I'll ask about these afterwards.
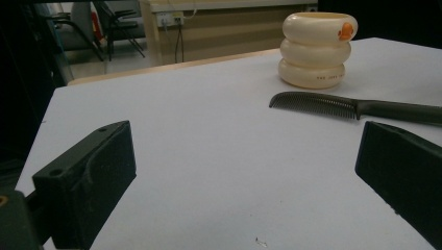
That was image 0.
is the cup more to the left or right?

right

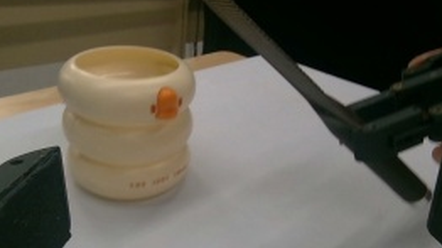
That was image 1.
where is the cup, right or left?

left

